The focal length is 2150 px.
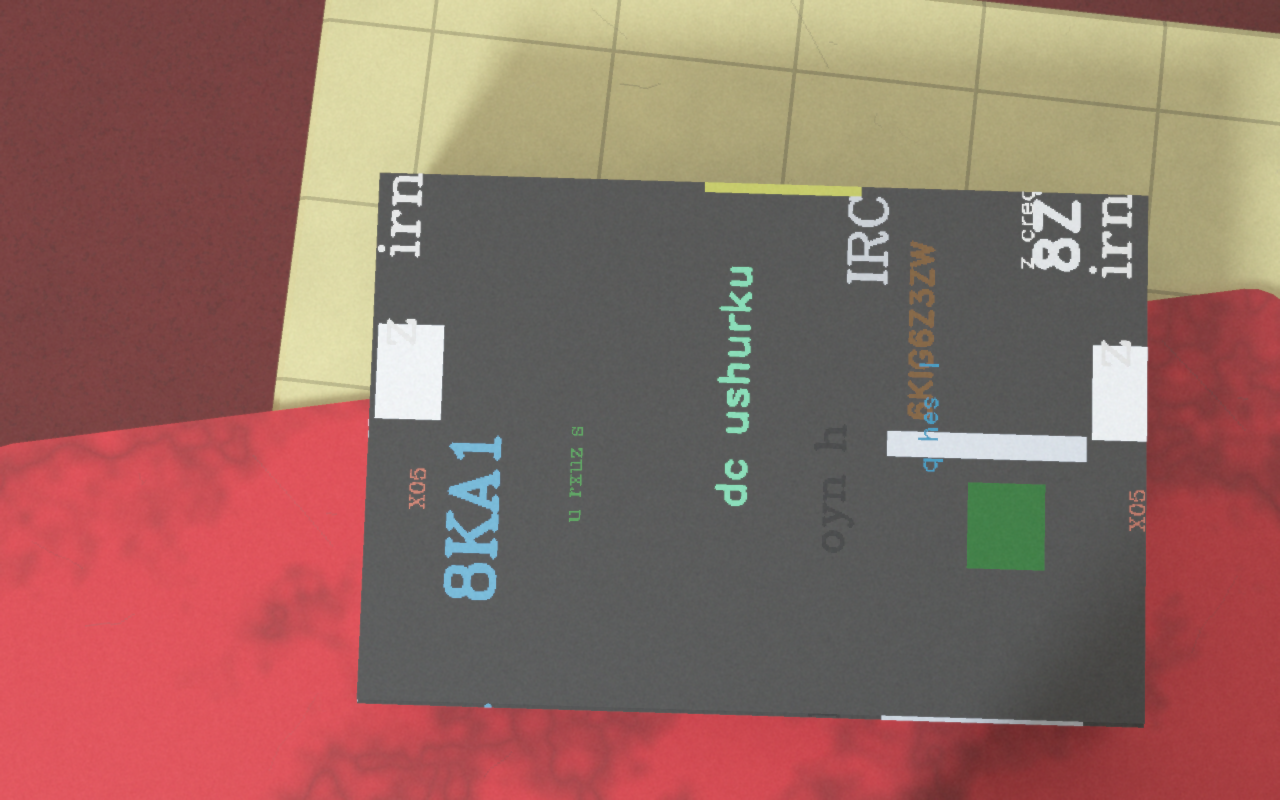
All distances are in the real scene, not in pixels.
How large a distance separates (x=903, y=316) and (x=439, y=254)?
0.111 metres

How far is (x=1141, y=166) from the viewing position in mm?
550

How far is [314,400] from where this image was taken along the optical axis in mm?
544

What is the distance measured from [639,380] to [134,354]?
31.31 inches

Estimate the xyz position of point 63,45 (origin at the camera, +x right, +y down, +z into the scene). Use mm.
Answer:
(-339, -209, 1268)

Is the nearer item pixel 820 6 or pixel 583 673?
pixel 583 673

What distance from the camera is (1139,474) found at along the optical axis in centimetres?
50.7

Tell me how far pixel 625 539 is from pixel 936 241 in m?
0.102

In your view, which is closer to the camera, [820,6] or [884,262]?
[884,262]

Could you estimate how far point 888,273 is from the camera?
0.512 m

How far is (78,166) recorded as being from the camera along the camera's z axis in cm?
126.0

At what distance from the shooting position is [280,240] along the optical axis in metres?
1.256

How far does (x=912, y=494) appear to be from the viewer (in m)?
0.507

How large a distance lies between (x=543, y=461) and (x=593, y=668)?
5.0cm

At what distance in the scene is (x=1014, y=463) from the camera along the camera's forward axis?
0.508m

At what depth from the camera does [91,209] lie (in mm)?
1258

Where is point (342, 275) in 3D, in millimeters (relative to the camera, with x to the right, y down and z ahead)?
(-76, -32, 548)

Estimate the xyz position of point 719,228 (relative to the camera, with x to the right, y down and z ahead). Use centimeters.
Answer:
(1.9, -4.1, 51.3)

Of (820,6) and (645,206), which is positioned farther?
(820,6)

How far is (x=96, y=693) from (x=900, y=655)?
199 mm

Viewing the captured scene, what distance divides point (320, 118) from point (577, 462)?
0.388 ft
